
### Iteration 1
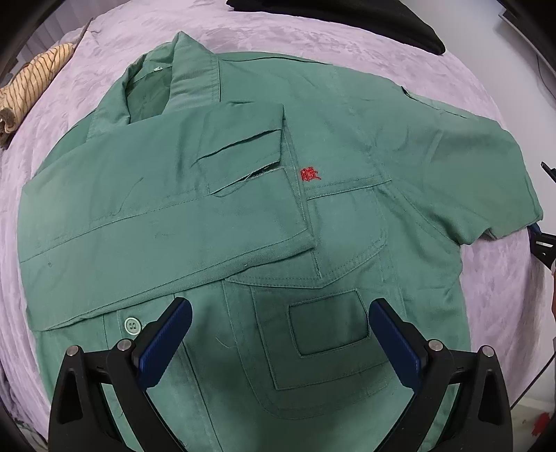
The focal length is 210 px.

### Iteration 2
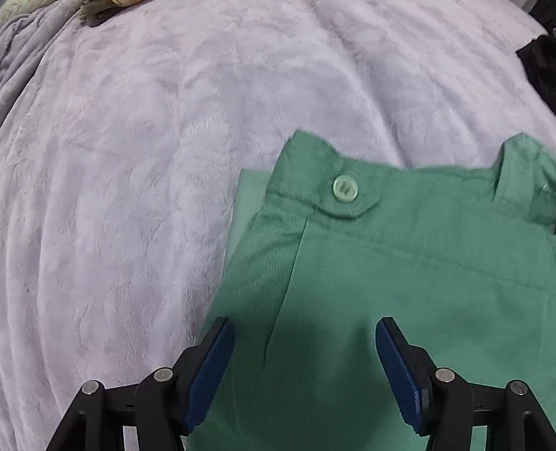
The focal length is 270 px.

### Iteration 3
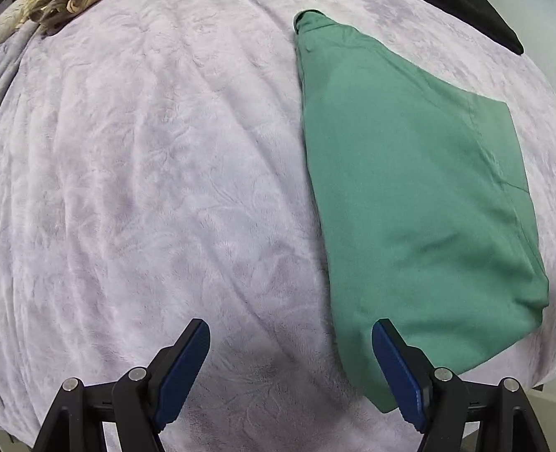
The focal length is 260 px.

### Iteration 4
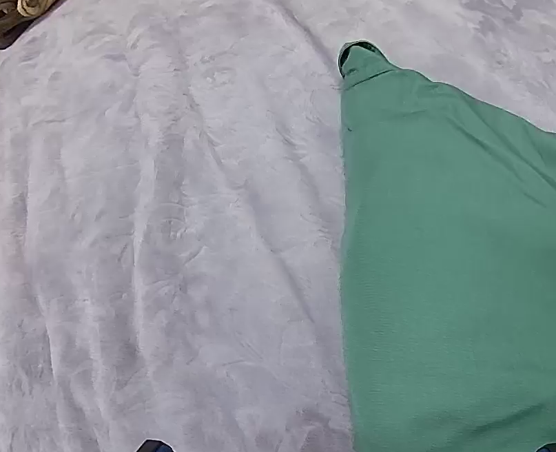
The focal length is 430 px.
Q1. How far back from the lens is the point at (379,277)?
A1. 22.5 cm.

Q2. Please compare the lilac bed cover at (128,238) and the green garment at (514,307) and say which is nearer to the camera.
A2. The green garment.

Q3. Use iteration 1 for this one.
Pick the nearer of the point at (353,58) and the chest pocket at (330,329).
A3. The chest pocket at (330,329).

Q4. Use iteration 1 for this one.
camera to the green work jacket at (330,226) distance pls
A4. 16.5 cm.

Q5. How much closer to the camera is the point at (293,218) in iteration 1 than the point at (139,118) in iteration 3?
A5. 4.7 cm.

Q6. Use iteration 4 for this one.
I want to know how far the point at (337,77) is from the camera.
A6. 34.8 cm.

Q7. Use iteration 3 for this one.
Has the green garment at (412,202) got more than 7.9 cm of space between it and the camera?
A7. Yes.

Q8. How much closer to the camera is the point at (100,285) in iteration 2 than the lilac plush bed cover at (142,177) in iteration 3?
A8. 3.1 cm.

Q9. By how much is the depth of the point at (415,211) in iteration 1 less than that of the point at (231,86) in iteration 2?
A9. 3.9 cm.

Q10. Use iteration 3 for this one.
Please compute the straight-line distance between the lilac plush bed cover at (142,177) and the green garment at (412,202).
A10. 21.0 cm.

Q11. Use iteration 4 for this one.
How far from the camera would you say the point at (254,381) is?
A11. 24.8 cm.

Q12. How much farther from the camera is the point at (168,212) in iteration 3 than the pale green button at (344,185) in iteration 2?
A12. 3.4 cm.

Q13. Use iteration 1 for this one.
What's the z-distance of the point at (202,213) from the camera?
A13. 16.1 cm.

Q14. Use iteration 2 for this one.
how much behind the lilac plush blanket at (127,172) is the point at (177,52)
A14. 4.5 cm.

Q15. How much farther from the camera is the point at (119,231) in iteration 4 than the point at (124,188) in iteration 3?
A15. 13.0 cm.

